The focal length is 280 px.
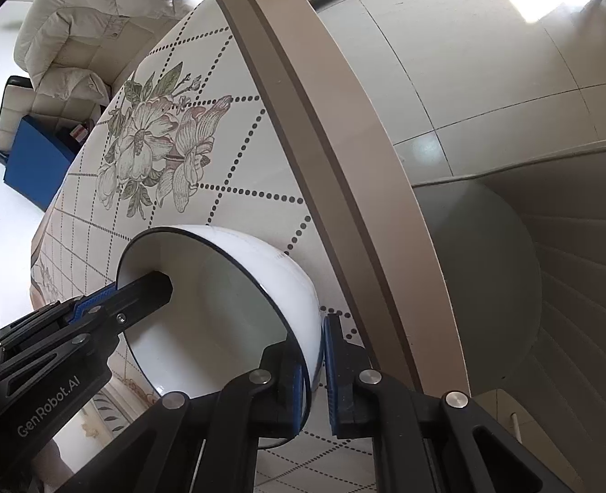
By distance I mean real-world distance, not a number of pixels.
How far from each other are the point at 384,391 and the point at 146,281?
4.79 inches

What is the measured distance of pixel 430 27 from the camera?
0.635 meters

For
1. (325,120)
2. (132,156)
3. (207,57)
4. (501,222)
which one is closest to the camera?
(325,120)

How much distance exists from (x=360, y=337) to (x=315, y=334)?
0.182 ft

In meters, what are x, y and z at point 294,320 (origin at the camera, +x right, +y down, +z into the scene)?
(-0.003, 0.025, 0.092)

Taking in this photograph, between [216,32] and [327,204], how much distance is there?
5.88 inches

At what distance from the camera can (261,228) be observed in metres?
0.163

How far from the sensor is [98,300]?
111mm

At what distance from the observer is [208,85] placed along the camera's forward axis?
160mm

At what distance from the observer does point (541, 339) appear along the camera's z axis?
319 mm

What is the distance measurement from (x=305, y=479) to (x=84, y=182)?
407 mm

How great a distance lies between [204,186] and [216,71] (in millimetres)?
79

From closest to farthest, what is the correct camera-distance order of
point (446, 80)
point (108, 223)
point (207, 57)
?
point (207, 57) → point (108, 223) → point (446, 80)

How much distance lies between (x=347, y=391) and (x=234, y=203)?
0.128 meters

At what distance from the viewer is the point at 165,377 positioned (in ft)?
0.452

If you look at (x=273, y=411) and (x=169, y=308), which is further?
(x=169, y=308)

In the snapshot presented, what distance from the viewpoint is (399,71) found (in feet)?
2.375

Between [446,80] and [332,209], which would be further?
[446,80]

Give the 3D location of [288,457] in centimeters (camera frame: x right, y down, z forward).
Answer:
(-1.5, 19.2, 20.4)

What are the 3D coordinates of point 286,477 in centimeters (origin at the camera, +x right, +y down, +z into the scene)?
(-1.9, 23.6, 21.6)

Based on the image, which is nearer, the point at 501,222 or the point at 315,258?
the point at 315,258

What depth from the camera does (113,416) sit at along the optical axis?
24.0 centimetres

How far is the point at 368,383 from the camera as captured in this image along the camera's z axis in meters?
0.074
